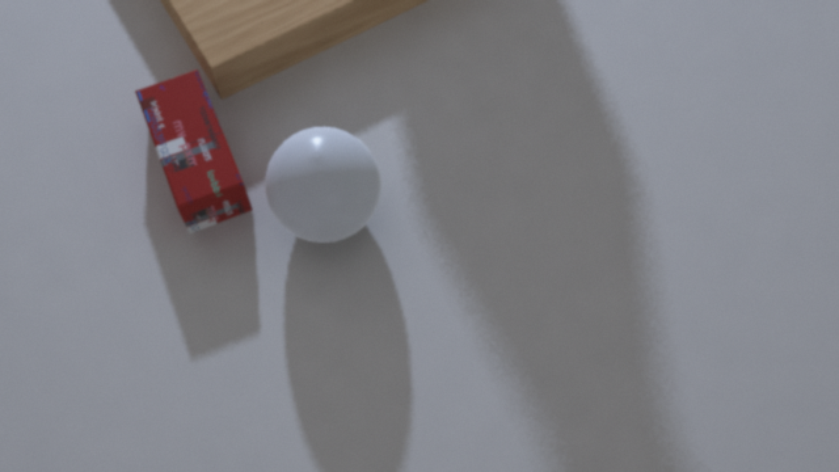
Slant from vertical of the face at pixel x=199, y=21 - 90 deg
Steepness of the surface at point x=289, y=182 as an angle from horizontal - 39 deg
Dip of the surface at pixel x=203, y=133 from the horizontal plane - 0 deg
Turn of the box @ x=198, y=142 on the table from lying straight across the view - 67 deg
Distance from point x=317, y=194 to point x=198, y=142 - 6 cm
